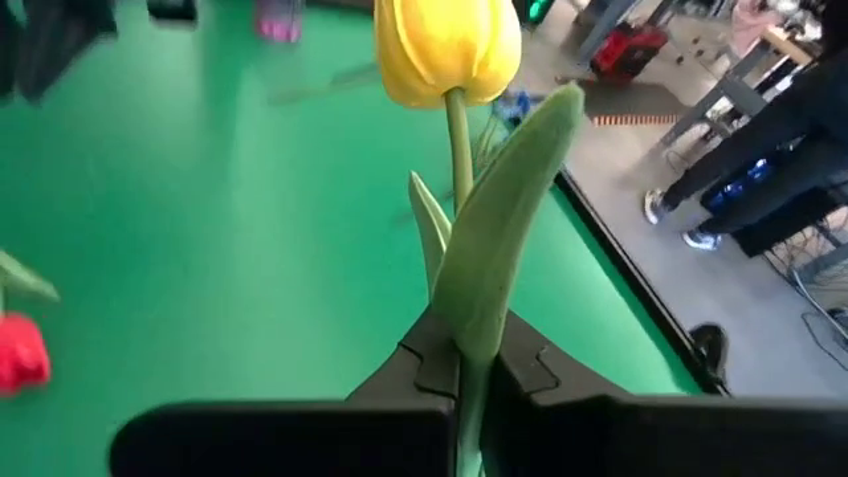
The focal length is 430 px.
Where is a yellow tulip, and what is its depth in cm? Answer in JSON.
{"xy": [445, 49], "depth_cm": 11.8}
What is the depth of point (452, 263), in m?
0.083
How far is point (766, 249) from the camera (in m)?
2.594
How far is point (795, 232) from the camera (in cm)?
250.4
